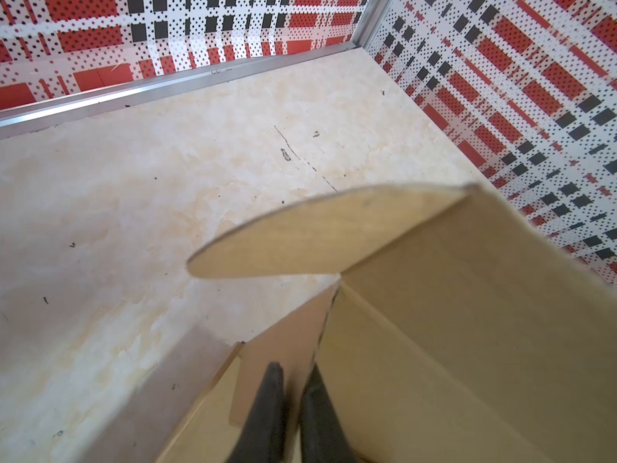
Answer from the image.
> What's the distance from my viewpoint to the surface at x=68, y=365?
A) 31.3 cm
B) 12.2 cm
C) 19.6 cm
C
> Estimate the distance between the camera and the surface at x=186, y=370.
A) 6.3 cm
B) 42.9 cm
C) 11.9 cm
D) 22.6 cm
D
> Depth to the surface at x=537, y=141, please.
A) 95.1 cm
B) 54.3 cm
B
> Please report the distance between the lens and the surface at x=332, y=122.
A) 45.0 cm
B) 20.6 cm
A
